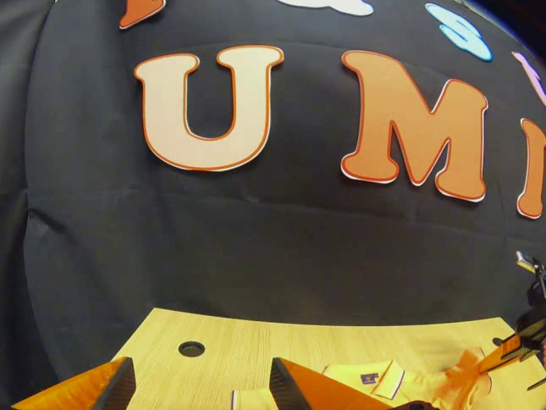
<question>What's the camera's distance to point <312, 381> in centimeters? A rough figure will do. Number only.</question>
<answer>11</answer>
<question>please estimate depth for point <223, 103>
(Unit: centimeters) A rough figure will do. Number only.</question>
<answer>53</answer>
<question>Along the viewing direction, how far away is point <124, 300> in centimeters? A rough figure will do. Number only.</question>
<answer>58</answer>
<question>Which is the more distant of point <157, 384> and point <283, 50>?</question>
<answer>point <283, 50></answer>
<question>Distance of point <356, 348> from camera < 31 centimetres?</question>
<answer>No</answer>
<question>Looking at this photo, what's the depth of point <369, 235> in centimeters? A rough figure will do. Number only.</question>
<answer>54</answer>
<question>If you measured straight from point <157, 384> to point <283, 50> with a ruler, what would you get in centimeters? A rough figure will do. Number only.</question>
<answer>79</answer>
